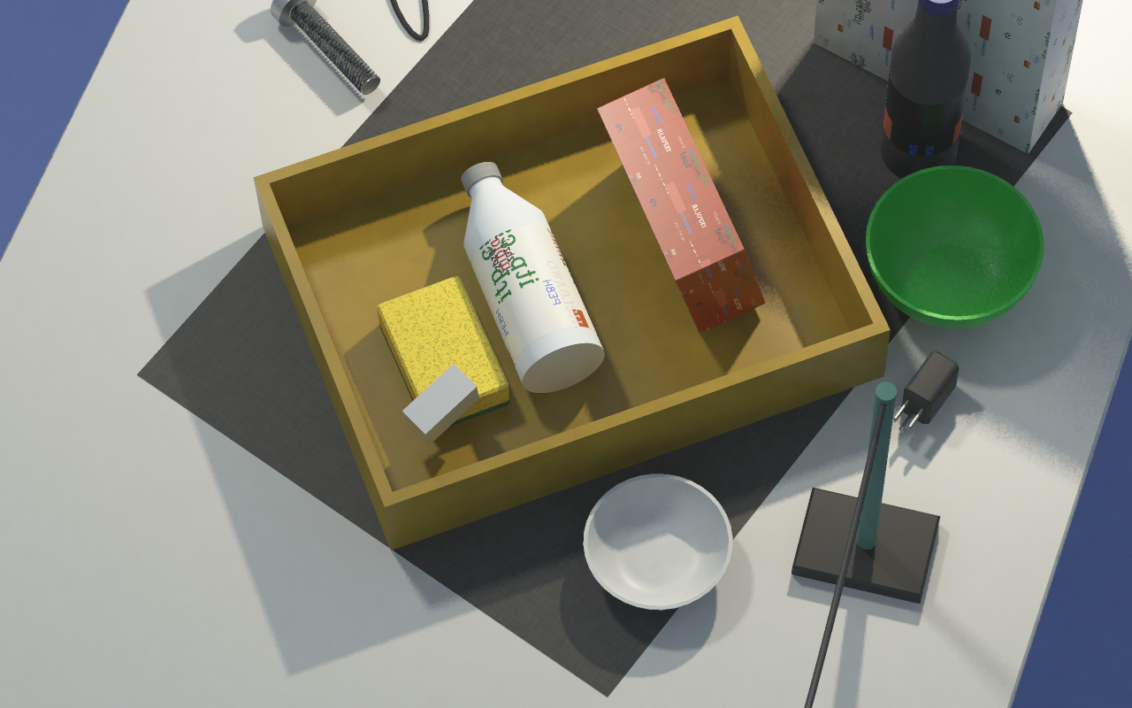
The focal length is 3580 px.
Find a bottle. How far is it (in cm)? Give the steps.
Position in the image: (527, 286)
Endpoints: (476, 165), (570, 385)
Size in pixels = √((570 - 476)² + (385 - 165)²) = 239 px
Actual size ≈ 19.1 cm
Distance from the camera = focal length × actual size / size in pixels = 3580 × 19.1 / 239 = 286.1 cm
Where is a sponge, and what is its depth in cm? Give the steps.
Position in the image: (442, 342)
Endpoints: (401, 373), (486, 335)
Size in pixels = √((486 - 401)² + (373 - 335)²) = 93 px
Actual size ≈ 7.1 cm
Distance from the camera = focal length × actual size / size in pixels = 3580 × 7.1 / 93 = 273.3 cm
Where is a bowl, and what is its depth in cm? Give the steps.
Position in the image: (954, 246)
Endpoints: (866, 246), (1043, 246)
Size in pixels = 1043 - 866 = 177 px
Actual size ≈ 13.5 cm
Distance from the camera = focal length × actual size / size in pixels = 3580 × 13.5 / 177 = 273.1 cm
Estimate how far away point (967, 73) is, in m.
2.71
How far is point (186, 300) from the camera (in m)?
2.77
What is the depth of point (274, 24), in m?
2.89
